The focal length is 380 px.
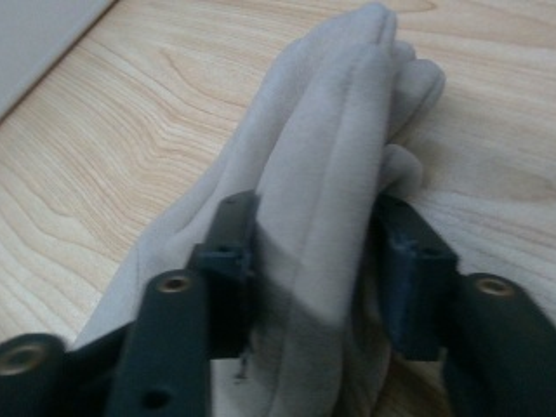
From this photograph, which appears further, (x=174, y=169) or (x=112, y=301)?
(x=174, y=169)

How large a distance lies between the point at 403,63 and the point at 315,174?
0.05 m

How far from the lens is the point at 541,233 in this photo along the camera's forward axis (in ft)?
0.34

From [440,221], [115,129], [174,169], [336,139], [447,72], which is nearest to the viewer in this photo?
[336,139]

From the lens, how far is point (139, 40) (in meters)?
0.21

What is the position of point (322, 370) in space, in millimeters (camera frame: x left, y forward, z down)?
(-10, 81, 35)

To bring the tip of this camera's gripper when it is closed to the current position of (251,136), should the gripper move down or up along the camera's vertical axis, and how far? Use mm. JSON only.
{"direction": "up", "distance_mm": 31}

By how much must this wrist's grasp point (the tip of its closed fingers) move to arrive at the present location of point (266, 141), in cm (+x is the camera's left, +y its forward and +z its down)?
(1.1, 1.2, -2.8)

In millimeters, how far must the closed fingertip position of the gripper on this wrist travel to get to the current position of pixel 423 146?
50

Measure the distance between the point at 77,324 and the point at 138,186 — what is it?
5.9cm

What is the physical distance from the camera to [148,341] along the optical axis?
0.06 metres

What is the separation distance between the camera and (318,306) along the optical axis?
78 millimetres

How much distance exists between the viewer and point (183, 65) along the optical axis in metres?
0.19

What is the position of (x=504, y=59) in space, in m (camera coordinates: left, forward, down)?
(-0.079, 0.131, -0.052)

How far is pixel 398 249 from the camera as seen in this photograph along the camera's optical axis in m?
0.07

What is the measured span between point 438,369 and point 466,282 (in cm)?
4.0

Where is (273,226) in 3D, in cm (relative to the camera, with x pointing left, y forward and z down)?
(0.1, 8.5, 0.4)

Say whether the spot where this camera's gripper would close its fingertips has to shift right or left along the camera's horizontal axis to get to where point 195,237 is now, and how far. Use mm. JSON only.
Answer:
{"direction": "left", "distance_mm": 35}

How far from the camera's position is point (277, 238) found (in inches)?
3.30

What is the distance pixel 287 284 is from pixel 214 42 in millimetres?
153

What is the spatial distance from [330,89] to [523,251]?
0.225 ft

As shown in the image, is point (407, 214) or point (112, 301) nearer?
point (407, 214)

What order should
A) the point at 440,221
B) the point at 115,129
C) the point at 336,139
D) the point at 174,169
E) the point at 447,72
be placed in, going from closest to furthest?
the point at 336,139 < the point at 440,221 < the point at 447,72 < the point at 174,169 < the point at 115,129

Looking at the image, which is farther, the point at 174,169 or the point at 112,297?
the point at 174,169

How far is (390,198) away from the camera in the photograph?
0.314 ft

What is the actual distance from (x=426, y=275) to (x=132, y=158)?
143 millimetres

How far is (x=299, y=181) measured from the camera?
8.7 cm
